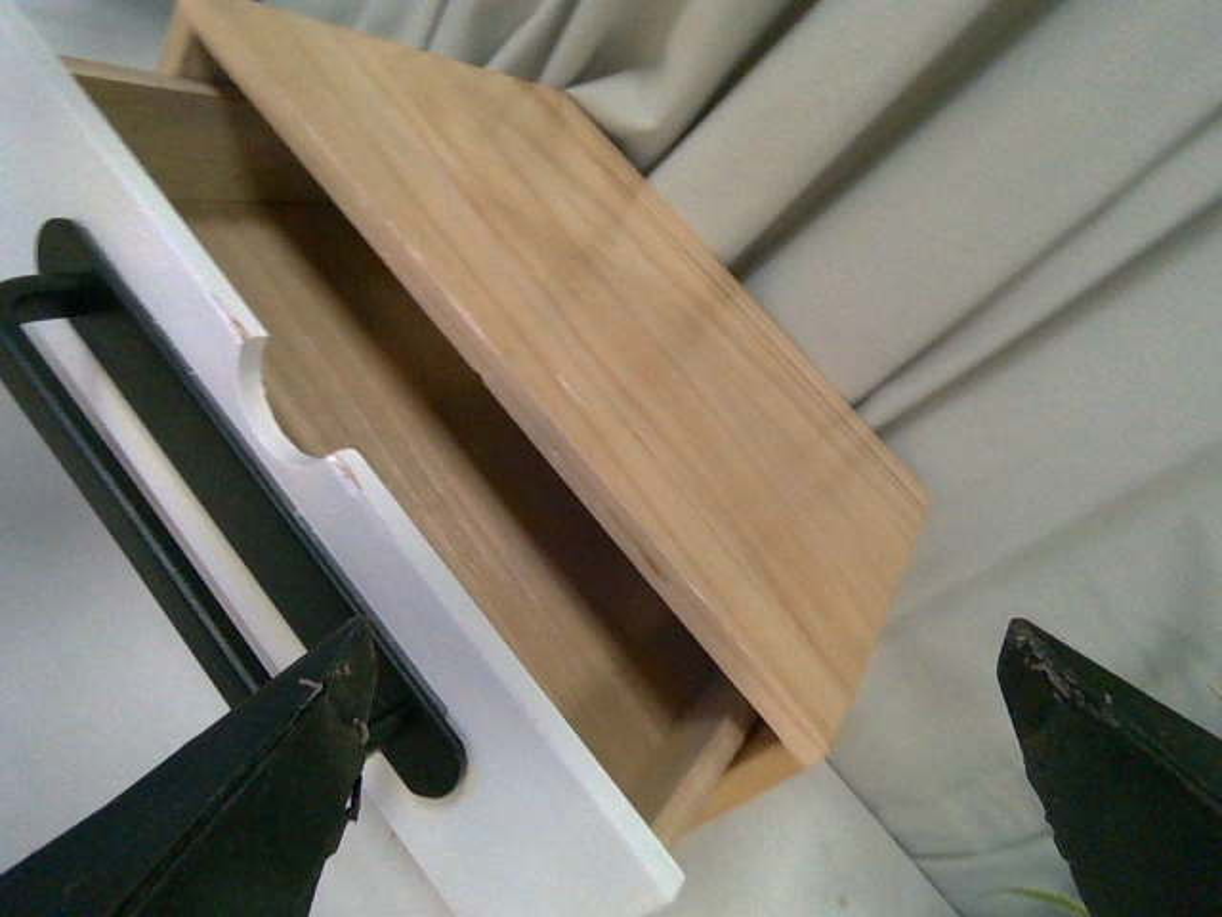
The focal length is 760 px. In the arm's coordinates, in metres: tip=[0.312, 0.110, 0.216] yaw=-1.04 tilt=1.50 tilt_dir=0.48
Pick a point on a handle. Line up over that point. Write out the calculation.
Handle: at (147, 522)
Where the gripper would land: (417, 855)
Offset right in the image: about -0.074 m
Offset up in the image: about 0.081 m
Image right, in the arm's axes = (cos(yaw), sin(yaw)) = (cos(-1.04), sin(-1.04)) = (0.506, -0.862)
Image up, in the arm's axes = (-sin(yaw), cos(yaw)) = (0.862, 0.506)
Move = offset right * image right + offset up * image up = -0.074 * (0.506, -0.862) + 0.081 * (0.862, 0.506) = (0.032, 0.105) m
New position = tip + move = (0.312, 0.110) + (0.032, 0.105) = (0.344, 0.215) m
Length of the move = sqrt(0.032^2 + 0.105^2) = 0.110 m
Lined up already (within 0.02 m)? 0.110 >= 0.02, so no
